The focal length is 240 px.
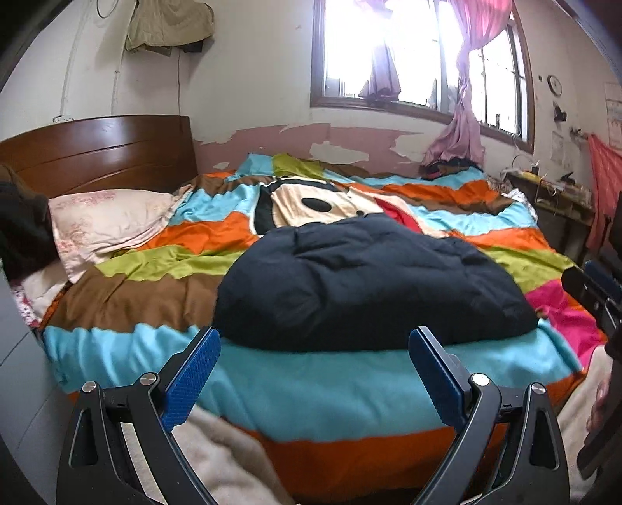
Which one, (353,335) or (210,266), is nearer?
(353,335)

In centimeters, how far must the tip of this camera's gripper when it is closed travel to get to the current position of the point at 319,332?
14.2

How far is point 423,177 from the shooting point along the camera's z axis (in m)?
1.305

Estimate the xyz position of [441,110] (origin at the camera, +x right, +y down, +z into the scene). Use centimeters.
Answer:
(88.8, -105.1, 119.6)

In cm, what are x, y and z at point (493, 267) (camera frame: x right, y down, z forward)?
(36.0, 0.6, 37.2)

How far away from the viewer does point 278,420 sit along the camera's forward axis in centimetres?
22.1

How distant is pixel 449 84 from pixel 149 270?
1954 mm

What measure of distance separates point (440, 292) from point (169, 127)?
1.588 meters

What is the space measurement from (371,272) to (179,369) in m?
0.263

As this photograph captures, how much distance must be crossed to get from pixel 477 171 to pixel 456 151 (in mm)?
218

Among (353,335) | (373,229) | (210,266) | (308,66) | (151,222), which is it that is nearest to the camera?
(353,335)

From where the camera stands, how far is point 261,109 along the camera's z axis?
1310 mm

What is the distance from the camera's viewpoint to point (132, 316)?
31.5 centimetres

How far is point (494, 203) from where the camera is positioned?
96.8 centimetres

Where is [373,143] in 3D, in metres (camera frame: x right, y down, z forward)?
(0.404, -0.779, 1.364)

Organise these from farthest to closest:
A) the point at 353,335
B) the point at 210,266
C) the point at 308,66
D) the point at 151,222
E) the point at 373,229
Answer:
the point at 308,66 > the point at 151,222 > the point at 210,266 > the point at 373,229 > the point at 353,335

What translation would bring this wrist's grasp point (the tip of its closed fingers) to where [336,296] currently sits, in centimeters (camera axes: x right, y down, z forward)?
(3.0, 0.3, 15.2)

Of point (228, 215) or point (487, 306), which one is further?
point (228, 215)

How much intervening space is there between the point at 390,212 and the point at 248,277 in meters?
0.655

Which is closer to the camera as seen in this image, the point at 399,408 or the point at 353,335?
the point at 399,408

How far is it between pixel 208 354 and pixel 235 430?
0.179 m

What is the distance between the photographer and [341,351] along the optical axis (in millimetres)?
277

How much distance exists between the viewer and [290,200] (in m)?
0.818

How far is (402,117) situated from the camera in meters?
1.254

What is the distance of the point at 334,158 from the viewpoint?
1.442m

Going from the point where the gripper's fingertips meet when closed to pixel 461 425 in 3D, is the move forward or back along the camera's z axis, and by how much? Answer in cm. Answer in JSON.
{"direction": "back", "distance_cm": 7.6}

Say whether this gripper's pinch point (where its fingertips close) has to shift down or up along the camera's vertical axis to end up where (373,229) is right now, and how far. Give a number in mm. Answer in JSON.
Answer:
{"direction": "up", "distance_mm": 93}
